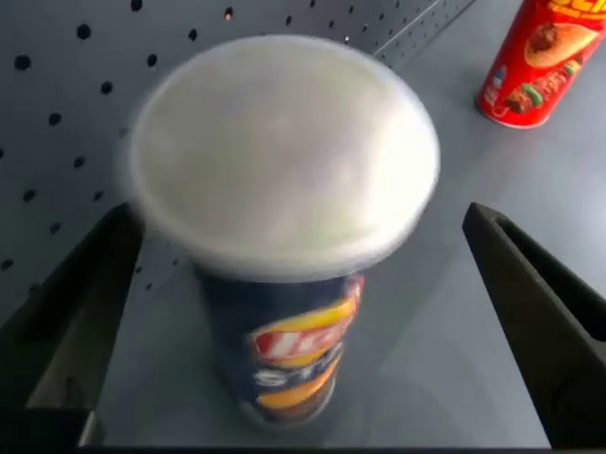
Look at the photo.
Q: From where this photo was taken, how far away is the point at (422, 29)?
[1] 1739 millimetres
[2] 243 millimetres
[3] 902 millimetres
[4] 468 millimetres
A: [4] 468 millimetres
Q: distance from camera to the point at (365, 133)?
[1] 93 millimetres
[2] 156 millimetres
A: [1] 93 millimetres
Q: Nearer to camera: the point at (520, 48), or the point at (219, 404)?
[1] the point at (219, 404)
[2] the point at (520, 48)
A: [1] the point at (219, 404)
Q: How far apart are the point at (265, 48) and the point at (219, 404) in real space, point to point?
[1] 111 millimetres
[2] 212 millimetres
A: [2] 212 millimetres
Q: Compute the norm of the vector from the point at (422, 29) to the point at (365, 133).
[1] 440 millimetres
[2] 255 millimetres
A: [1] 440 millimetres
